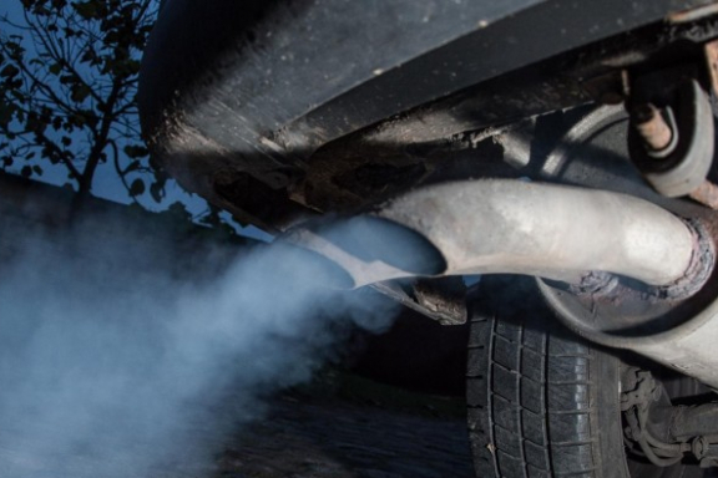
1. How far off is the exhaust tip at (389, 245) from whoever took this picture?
The camera is 61.7 centimetres from the exhaust tip at (389, 245).
